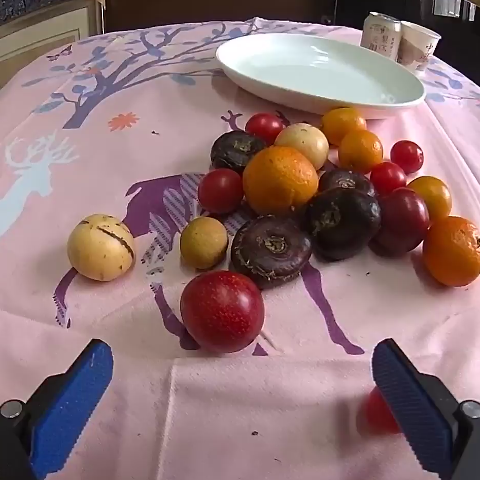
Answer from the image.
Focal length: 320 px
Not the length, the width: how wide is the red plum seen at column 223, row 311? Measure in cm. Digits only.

3.7

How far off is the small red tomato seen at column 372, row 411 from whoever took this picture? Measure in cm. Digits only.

12.9

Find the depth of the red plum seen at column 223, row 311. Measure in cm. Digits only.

13.1

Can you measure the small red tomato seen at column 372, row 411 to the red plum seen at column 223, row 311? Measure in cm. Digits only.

8.7

